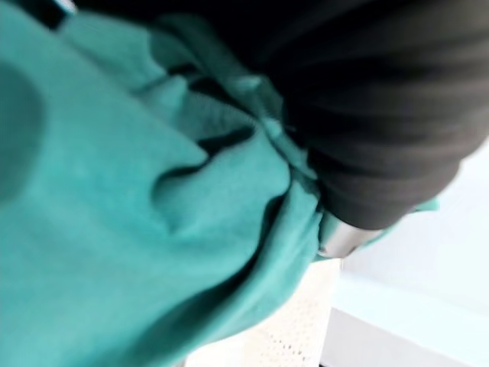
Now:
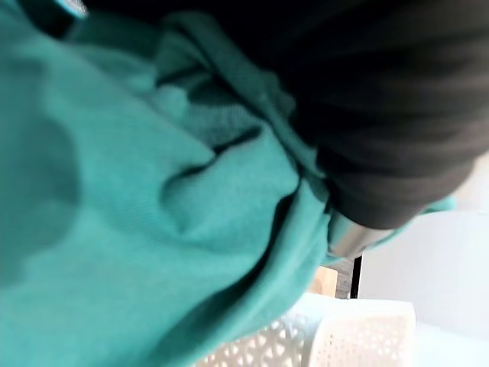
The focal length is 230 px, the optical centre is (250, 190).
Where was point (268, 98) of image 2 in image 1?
moved
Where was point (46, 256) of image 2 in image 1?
out of view
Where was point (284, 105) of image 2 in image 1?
moved
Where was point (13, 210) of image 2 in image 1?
out of view
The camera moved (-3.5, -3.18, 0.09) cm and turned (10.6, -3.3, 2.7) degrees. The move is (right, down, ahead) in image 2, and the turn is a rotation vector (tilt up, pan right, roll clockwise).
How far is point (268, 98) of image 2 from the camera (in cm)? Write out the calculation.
Match in image 1: it moved, so can't triangulate
Depth by eye ≈ 7.1 cm
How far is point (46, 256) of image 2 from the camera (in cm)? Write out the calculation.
Match in image 1: out of view, so can't triangulate
Depth by eye ≈ 5.5 cm
